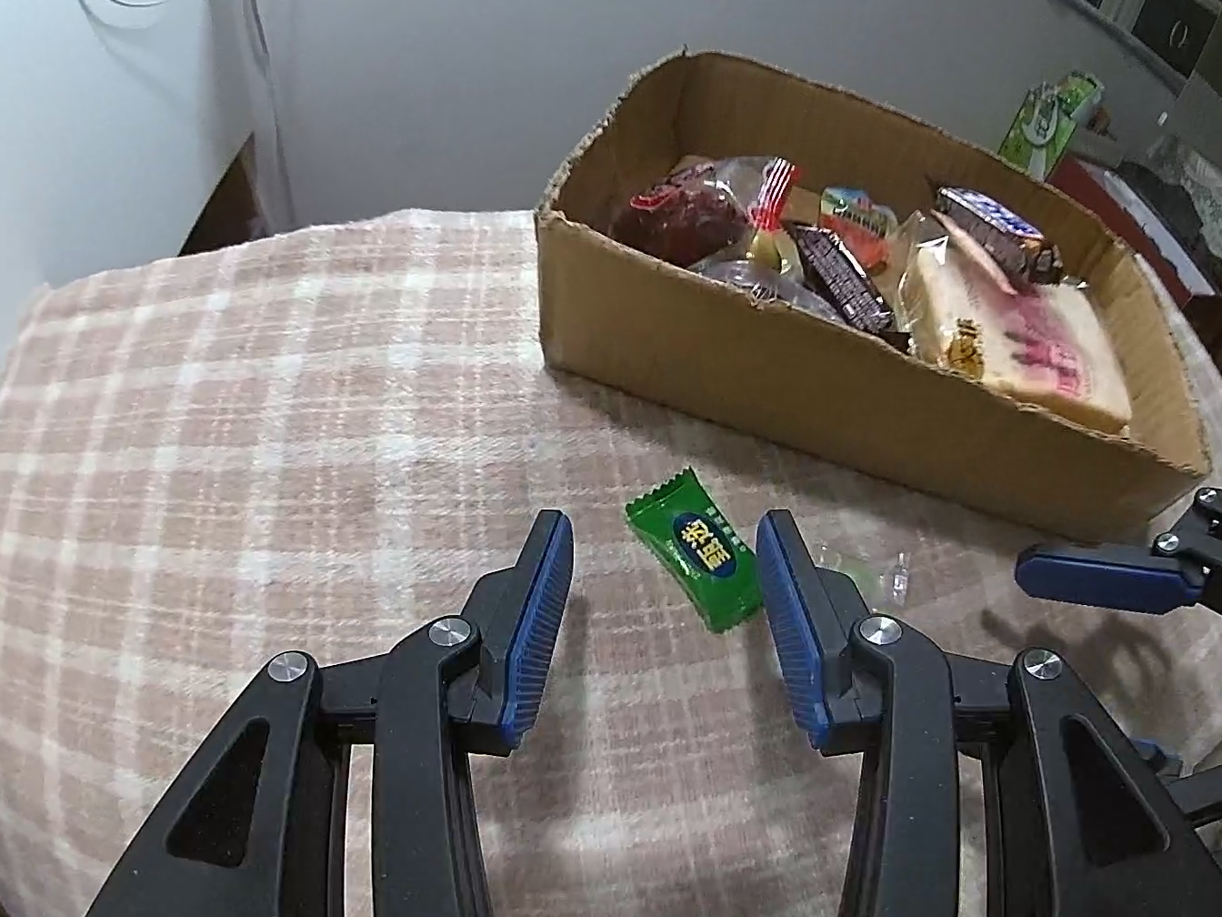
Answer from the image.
<question>Give an estimate of the distance between the pink-and-white checked blanket at (222,367) and the open brown cardboard box at (858,413). Answer in centimeters. Digits only.</question>
<answer>22.8</answer>
<question>Along whichever side is longest, how long is the flat green foil candy packet at (696,561) in centimeters? Digits only.</question>
<answer>4.8</answer>
